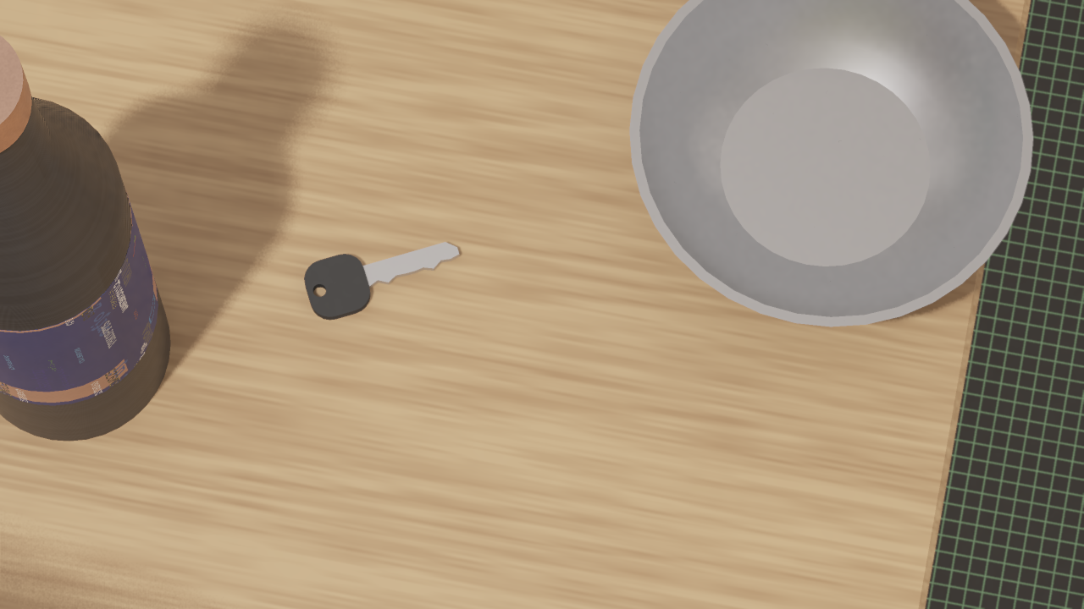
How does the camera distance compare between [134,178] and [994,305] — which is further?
[994,305]

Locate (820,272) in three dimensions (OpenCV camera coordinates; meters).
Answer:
(0.084, -0.010, 1.237)

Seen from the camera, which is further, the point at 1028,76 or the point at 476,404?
the point at 1028,76

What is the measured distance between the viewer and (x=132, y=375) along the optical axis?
119.9cm

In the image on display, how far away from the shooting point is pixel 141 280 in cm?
115.8

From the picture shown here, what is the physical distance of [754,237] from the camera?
4.075 ft

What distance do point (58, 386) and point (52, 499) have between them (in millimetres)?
63

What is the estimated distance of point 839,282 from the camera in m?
1.23

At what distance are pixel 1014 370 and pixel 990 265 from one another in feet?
0.19

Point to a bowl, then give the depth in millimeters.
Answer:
(831, 150), 1250 millimeters

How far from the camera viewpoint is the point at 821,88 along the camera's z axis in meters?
1.26

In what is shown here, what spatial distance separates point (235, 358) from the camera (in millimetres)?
1236

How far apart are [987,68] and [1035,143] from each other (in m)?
0.93

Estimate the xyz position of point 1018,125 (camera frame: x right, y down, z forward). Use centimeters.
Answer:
(14.2, -5.3, 122.2)

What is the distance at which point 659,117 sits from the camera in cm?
123.3

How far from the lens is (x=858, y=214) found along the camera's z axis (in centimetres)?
124.4

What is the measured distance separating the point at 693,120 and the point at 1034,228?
0.92m
